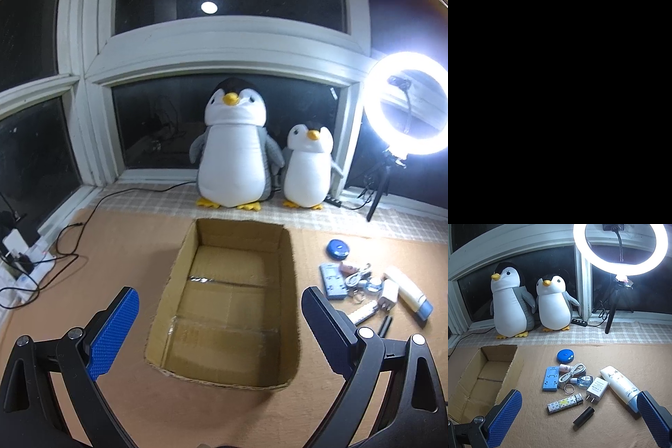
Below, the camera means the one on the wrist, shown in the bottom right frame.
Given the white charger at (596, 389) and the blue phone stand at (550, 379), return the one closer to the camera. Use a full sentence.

Looking at the white charger at (596, 389) and the blue phone stand at (550, 379), the camera sits closer to the white charger.

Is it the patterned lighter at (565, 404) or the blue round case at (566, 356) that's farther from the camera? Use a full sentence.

As for the patterned lighter at (565, 404) and the blue round case at (566, 356), the farther away is the blue round case.

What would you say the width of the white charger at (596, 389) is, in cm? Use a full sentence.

The real width of the white charger at (596, 389) is roughly 3.6 centimetres.

